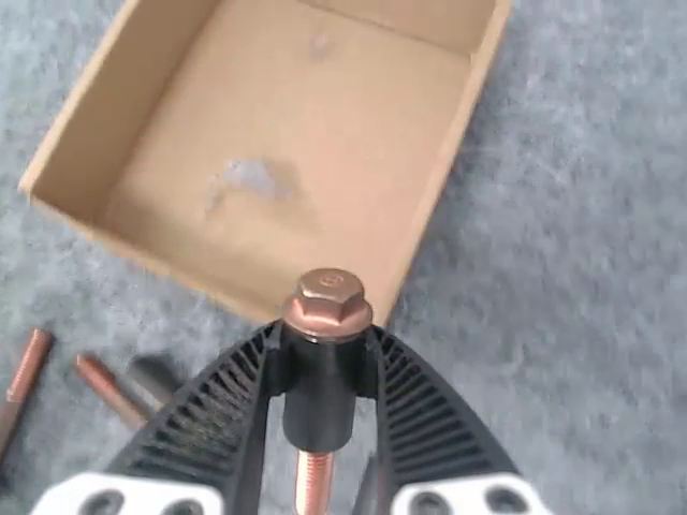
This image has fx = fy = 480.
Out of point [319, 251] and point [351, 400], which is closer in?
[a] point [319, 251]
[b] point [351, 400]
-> b
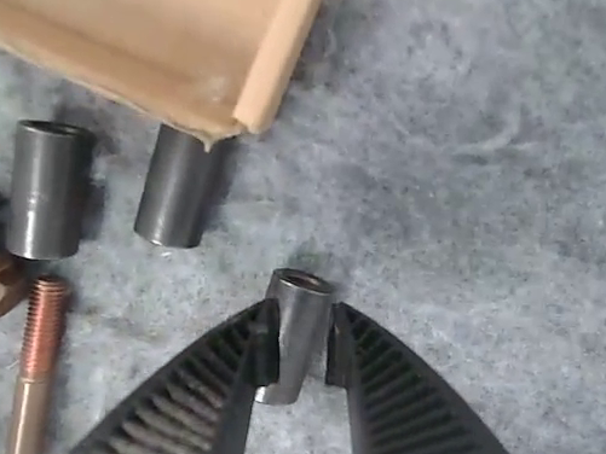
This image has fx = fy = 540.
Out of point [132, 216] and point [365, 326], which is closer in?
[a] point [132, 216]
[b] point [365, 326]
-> b
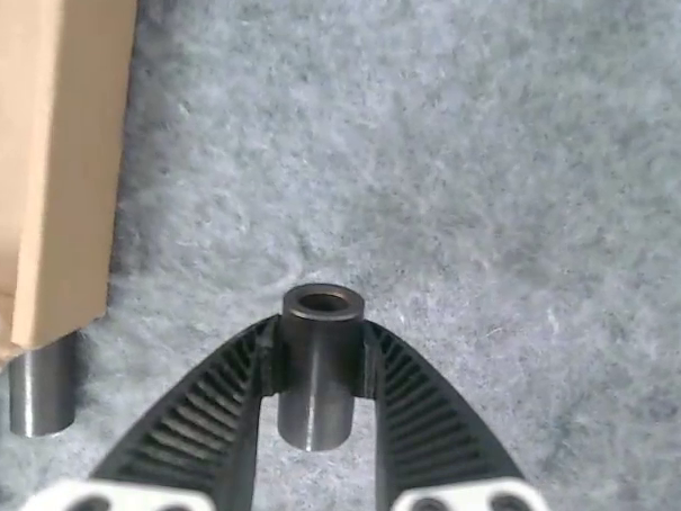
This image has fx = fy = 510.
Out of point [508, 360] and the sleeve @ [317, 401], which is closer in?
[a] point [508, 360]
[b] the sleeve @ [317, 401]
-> b
